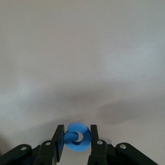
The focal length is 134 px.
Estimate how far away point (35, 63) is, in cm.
22.9
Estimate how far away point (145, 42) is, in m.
0.202
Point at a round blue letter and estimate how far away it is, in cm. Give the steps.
Position in the image: (77, 137)
Edges: (73, 150), (82, 123)
Apparent size = sqrt((82 - 73)**2 + (150 - 123)**2) = 28 px
Real size ~ 3.2 cm
Distance from the camera = focal length * real size / apparent size = 134 * 3.2 / 28 = 15.3 cm
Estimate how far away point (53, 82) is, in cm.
22.5
